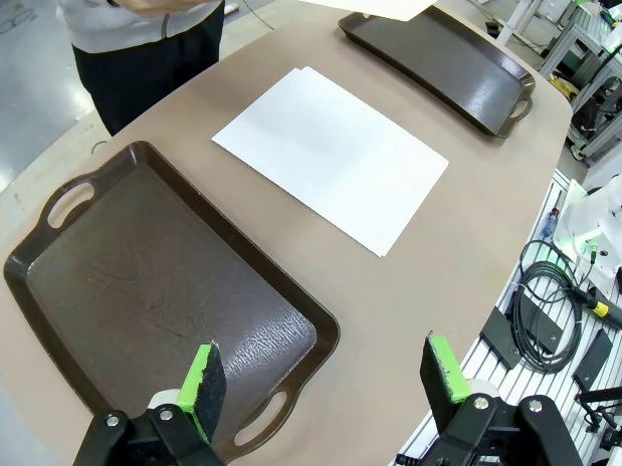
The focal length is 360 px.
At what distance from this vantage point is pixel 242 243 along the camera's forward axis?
0.44 meters

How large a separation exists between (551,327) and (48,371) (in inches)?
34.28

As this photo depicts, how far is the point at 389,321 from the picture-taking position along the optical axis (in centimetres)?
44.5

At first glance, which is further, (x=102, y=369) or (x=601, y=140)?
(x=601, y=140)

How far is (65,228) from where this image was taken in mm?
425

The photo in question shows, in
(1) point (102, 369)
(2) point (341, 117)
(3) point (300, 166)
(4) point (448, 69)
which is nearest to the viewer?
(1) point (102, 369)

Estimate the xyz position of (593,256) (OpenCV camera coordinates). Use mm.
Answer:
(649, 53, 654)

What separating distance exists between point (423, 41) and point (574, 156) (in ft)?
6.17

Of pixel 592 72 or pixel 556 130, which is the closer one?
pixel 556 130

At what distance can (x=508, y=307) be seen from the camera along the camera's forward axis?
62.5 centimetres

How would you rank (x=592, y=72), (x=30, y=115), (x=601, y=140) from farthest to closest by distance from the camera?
(x=592, y=72)
(x=601, y=140)
(x=30, y=115)

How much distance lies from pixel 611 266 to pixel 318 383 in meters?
0.76

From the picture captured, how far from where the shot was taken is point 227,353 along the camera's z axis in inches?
15.74

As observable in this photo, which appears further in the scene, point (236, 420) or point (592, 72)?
point (592, 72)

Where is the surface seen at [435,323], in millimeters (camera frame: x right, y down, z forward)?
(165, 120, 452)

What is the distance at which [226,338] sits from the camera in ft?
1.33

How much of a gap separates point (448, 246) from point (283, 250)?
236mm

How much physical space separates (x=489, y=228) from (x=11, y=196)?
1.93m

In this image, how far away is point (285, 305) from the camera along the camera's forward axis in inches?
16.96

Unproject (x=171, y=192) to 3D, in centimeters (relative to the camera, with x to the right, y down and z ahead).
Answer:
(-18.9, -5.5, 46.6)

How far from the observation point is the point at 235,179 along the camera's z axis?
0.49 meters

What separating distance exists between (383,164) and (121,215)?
38.6 centimetres

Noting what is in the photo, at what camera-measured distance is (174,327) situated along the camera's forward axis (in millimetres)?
401
